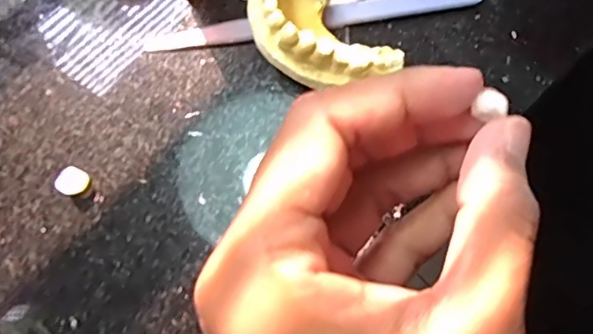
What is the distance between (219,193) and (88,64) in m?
0.080

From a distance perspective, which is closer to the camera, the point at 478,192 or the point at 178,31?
the point at 478,192

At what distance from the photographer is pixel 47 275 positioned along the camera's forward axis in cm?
22.6

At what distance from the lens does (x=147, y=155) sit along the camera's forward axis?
0.758 ft

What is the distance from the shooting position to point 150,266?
0.223 metres

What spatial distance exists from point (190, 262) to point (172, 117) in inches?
2.31

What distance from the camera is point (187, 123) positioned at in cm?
23.1

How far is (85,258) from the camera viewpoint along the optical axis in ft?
0.740

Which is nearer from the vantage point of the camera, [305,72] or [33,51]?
[305,72]

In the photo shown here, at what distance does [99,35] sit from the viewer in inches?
9.65

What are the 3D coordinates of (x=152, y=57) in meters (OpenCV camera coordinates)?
(-0.059, -0.046, 0.239)

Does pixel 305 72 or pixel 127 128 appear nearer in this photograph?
pixel 305 72

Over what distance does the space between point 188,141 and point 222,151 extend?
1.4 cm

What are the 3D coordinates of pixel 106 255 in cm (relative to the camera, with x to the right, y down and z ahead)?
(-7.1, 3.3, 22.5)

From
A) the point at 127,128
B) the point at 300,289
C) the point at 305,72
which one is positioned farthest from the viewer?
the point at 127,128

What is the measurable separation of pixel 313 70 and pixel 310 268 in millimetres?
110

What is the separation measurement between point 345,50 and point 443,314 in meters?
0.117

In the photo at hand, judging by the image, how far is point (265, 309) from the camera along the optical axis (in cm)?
11.5

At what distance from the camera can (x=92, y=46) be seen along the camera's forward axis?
24.5 cm

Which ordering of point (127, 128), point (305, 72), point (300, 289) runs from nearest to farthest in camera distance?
point (300, 289), point (305, 72), point (127, 128)

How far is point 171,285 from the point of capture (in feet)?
0.719

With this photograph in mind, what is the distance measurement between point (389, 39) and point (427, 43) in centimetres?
1.6

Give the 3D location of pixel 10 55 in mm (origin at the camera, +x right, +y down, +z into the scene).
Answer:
(-118, -47, 247)
